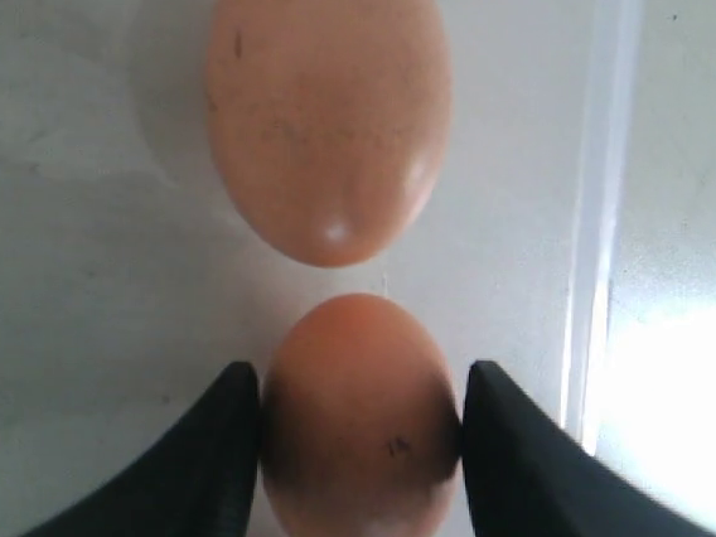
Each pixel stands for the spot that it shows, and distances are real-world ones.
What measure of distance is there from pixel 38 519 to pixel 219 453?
2.19 inches

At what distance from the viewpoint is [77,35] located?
3.83 inches

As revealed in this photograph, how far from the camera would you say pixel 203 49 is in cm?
10.8

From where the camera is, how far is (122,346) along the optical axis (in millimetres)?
117

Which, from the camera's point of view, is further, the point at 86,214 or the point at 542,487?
the point at 86,214

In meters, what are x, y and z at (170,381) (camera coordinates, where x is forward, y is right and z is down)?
(0.124, -0.037, 0.022)

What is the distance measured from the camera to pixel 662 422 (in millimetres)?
225

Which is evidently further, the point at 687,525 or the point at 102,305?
the point at 102,305

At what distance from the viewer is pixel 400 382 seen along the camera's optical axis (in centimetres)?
10.8

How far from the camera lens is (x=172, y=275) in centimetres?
11.7

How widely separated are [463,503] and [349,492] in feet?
0.284

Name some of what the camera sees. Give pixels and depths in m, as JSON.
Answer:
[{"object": "brown egg", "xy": [357, 438], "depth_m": 0.103}, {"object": "box wall", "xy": [600, 217], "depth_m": 0.177}]

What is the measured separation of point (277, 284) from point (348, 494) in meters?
0.046

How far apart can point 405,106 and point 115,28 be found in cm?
4.8

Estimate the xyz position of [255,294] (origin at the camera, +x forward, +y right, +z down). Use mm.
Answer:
(127, -21, 5)

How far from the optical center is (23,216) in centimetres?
10.1

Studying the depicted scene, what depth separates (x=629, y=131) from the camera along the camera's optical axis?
0.173 metres

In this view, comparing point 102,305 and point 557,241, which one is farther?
point 557,241
